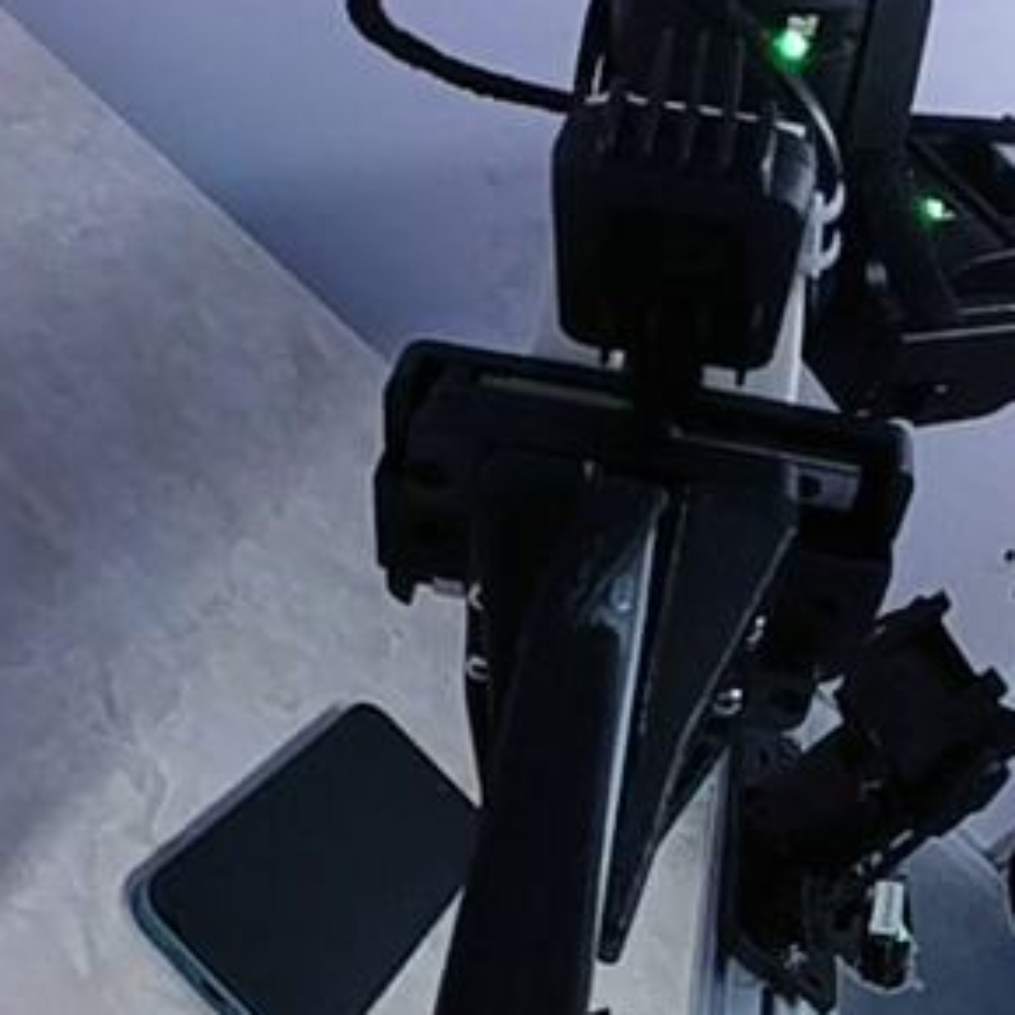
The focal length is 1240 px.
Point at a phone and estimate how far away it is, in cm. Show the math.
Position in the image: (320, 869)
Opposite edges: (233, 794), (403, 965)
Span in the image = √((403 − 233)² + (965 − 794)²) = 241 px
Real span ≈ 7.4 cm
Distance = focal length × real span ÷ span in the image = 1240 × 7.4 ÷ 241 = 38.1 cm
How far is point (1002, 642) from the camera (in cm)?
49.8
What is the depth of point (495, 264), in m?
0.73
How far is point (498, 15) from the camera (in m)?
0.68
